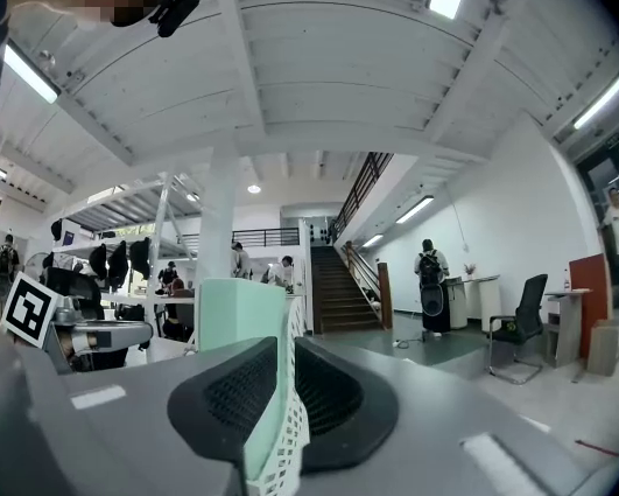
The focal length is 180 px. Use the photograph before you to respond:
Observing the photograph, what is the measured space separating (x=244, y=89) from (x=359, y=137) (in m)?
1.247

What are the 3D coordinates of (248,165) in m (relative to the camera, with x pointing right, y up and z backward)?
(-2.072, 2.919, -5.597)

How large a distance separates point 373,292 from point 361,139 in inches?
120.41

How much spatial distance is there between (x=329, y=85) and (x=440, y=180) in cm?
261.9

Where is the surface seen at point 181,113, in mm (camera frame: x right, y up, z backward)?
(-1292, 1416, -1280)

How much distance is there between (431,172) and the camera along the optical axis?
8.362 feet

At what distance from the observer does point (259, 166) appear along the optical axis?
614.3 cm

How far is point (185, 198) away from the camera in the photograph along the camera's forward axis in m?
1.226

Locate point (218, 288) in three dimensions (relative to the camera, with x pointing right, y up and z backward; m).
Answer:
(-0.075, -0.035, -0.134)

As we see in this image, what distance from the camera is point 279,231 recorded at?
6.916 m

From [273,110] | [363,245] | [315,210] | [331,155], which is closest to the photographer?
[273,110]

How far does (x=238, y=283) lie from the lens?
5.45 inches

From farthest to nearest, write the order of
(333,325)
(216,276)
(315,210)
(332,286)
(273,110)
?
(315,210) > (332,286) > (333,325) > (273,110) > (216,276)

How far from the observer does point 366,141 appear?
1.728m

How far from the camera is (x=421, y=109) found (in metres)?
1.503

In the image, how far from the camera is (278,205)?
22.920 feet

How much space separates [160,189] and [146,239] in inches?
19.49

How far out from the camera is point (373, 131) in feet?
5.745

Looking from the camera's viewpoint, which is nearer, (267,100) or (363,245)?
(267,100)

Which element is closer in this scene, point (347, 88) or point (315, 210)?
point (347, 88)

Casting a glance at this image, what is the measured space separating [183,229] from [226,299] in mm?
7553

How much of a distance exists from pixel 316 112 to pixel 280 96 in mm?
418

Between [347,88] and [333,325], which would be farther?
[333,325]
